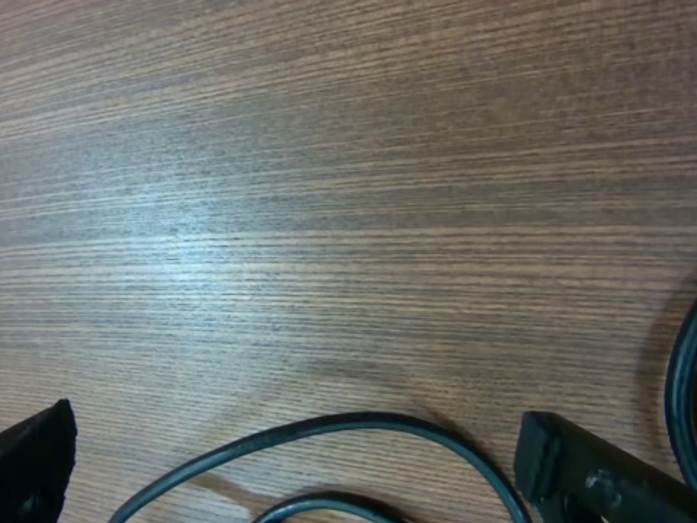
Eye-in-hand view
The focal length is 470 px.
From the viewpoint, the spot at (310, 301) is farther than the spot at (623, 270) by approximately 0.03 meters.
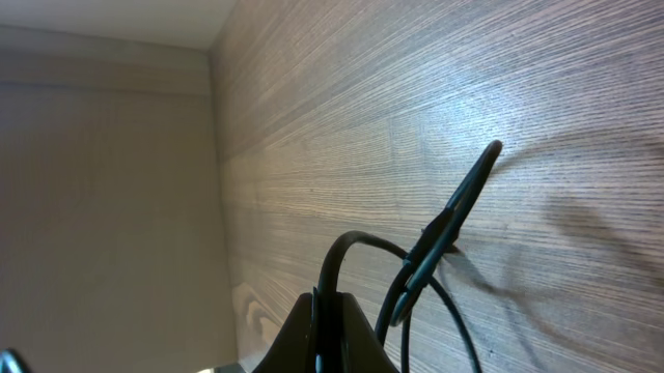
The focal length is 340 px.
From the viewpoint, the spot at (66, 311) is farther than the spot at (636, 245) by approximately 0.50 meters.
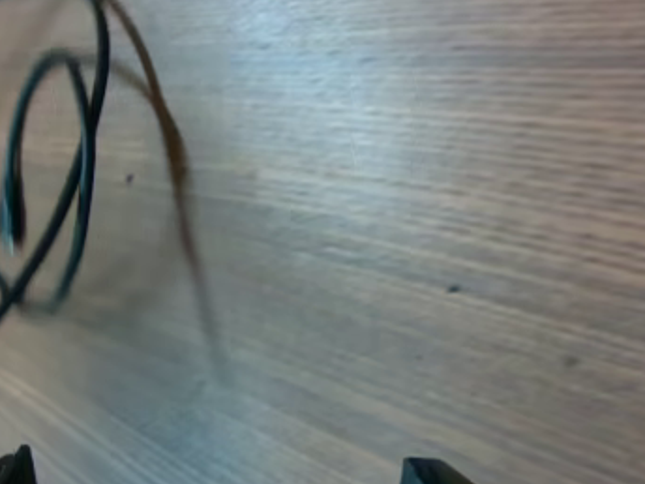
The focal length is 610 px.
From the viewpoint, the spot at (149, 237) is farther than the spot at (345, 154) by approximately 0.06 meters.
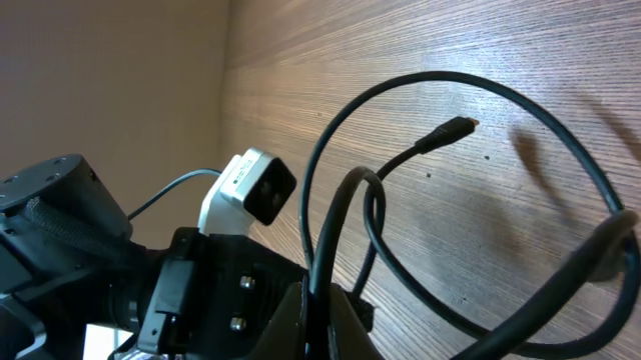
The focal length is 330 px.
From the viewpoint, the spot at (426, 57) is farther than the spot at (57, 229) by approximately 0.10 meters.
